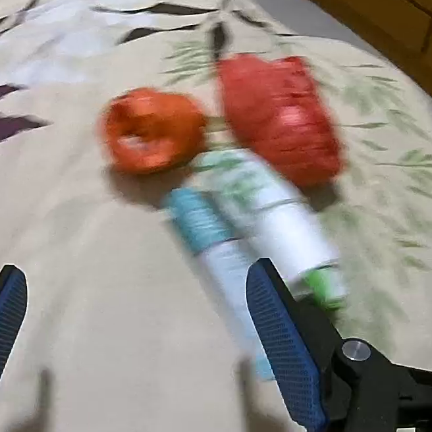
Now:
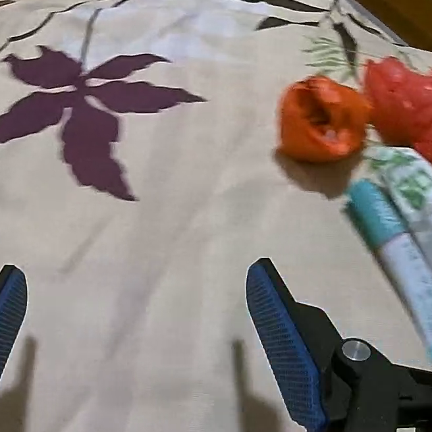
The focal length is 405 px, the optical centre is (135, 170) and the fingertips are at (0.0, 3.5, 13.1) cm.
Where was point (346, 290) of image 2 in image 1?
[160, 304]
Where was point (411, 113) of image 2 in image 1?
[247, 111]
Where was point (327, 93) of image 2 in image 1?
[139, 105]
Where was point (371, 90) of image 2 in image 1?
[222, 91]
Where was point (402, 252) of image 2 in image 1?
[221, 262]
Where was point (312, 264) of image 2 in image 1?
[126, 279]
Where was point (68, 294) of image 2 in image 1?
out of view
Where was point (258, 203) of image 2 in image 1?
[78, 221]
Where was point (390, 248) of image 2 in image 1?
[207, 258]
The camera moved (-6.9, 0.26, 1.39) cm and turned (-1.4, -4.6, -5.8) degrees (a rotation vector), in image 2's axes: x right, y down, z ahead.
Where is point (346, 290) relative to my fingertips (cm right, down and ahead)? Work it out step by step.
Same point in image 1: (160, 304)
Lens distortion: too large to triangulate
Depth by eye ≈ 14.4 cm
Right of the camera ≈ 8.6 cm
Down from the camera ≈ 4.9 cm
Offset = (right, down, depth) - fingertips = (8.6, 4.9, 14.4) - (0.0, 3.5, 13.1) = (8.6, 1.4, 1.3) cm
Is that point where the fingertips would close? no
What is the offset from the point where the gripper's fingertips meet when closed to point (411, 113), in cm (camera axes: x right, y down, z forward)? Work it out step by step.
Same point in image 1: (247, 111)
Lens distortion: too large to triangulate
Depth by eye ≈ 17.4 cm
Right of the camera ≈ 14.4 cm
Down from the camera ≈ -3.0 cm
Offset = (right, down, depth) - fingertips = (14.4, -3.0, 17.4) - (0.0, 3.5, 13.1) = (14.4, -6.5, 4.3) cm
Is that point where the fingertips would close? no
